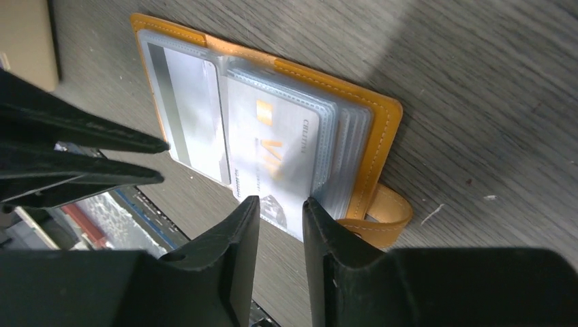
Input: What's the forward offset of the white VIP card at column 273, row 126 from the fingertips along the tool axis?
Output: 0.017 meters
Input: Where does the white VIP card at column 273, row 126 sit laterally compared with the fingertips?
Output: 0.002 meters left
